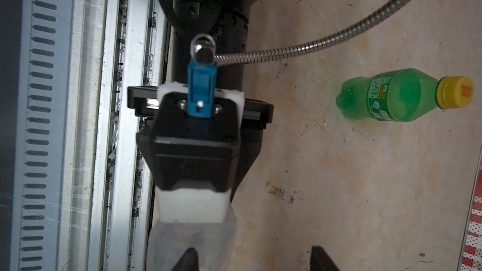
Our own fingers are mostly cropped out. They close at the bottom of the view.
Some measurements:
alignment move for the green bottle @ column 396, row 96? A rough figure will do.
166 mm right and 16 mm up in the gripper frame.
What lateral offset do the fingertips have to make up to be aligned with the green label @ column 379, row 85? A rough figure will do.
Should be 156 mm right.
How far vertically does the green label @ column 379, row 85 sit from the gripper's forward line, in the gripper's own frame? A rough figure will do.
Move 23 mm up.
